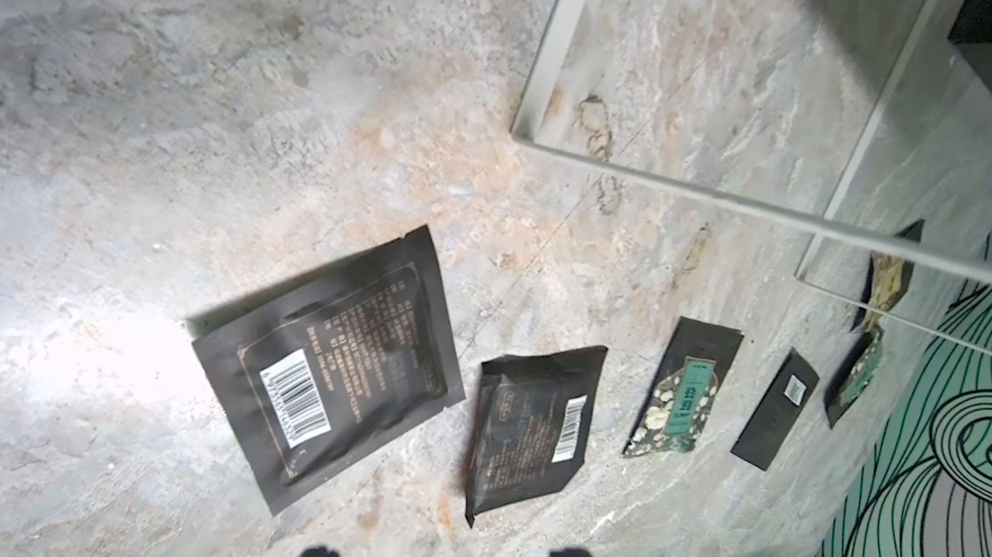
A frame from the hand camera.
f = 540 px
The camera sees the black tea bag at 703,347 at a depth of 33.7 centimeters.
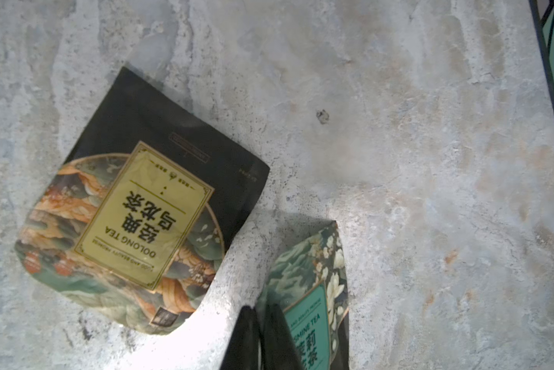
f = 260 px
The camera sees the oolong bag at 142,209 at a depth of 11.1 centimeters.
